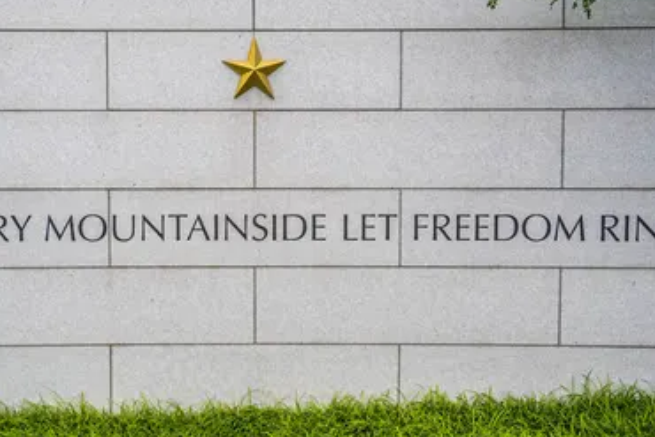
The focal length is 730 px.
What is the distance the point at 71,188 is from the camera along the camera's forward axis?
4.72 meters

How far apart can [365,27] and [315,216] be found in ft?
4.22

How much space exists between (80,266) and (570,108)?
11.1 feet

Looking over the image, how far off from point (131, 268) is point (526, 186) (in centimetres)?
267

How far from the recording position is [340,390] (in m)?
5.01

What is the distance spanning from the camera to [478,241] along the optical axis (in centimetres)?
500

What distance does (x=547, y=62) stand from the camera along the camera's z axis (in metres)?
4.93

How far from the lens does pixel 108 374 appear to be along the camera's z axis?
191 inches

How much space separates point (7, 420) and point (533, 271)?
360 centimetres

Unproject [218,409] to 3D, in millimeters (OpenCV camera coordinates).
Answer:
(-728, 1272, 4847)

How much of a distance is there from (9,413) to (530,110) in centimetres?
398

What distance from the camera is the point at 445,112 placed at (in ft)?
16.1

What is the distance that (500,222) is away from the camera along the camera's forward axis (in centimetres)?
499

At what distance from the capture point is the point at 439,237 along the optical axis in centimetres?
498

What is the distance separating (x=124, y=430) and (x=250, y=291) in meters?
1.21

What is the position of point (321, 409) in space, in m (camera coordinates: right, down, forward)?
(-0.05, 1.26, 4.89)

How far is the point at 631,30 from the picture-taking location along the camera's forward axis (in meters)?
4.96

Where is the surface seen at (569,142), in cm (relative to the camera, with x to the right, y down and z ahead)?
(157, -50, 497)
